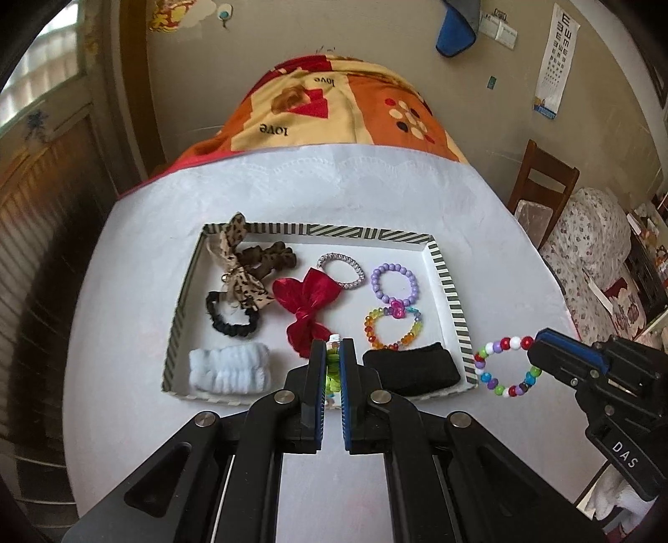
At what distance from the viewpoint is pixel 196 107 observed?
20.66 inches

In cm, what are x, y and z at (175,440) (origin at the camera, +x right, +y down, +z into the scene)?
(-4.8, 4.8, 5.5)

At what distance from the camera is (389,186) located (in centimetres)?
41.8

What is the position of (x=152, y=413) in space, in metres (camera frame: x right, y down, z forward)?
(-0.199, 0.146, 0.199)

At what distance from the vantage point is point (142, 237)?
323 millimetres

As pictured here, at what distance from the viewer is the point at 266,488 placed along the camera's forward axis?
0.047 meters

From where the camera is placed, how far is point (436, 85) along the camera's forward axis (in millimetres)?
557

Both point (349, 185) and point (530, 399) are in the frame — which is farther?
point (349, 185)

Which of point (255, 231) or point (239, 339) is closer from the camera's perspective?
point (239, 339)

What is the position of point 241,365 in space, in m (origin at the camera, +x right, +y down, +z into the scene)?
(-0.085, 0.079, 0.218)

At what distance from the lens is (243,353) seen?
22.2 cm

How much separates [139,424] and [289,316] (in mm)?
228

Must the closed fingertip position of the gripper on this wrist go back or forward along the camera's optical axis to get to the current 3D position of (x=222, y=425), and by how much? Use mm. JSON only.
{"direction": "back", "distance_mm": 61}

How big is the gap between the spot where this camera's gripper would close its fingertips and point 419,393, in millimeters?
165

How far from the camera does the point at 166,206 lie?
1.122 feet

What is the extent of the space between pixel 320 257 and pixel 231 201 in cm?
16.9

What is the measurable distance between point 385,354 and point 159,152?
0.822 meters

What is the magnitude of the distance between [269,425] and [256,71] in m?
0.742

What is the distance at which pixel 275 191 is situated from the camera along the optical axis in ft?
1.233

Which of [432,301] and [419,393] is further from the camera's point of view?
[432,301]

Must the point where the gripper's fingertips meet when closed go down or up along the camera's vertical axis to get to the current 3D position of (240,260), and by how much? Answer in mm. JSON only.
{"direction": "up", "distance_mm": 60}

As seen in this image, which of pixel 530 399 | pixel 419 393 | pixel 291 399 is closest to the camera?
pixel 291 399

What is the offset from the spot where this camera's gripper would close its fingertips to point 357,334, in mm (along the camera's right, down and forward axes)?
(27, 28, 163)

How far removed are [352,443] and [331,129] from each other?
1.584 feet

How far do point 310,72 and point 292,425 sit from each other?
0.699 m

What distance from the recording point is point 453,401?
0.257 meters

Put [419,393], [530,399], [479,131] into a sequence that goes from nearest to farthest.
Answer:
[419,393] < [530,399] < [479,131]
